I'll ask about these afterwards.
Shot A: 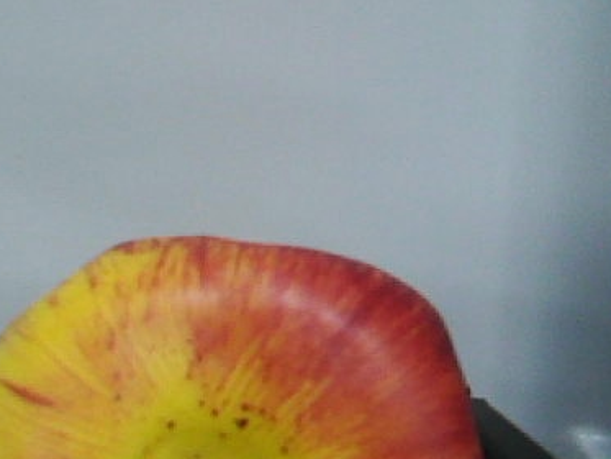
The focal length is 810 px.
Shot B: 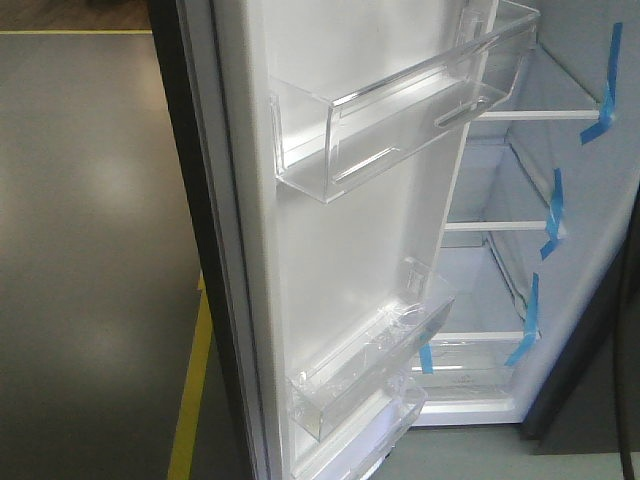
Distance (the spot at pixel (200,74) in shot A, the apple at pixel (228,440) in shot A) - 11.0 cm
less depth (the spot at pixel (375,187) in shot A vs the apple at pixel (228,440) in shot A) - the apple at pixel (228,440) in shot A
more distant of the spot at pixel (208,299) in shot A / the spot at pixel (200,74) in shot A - the spot at pixel (200,74) in shot A
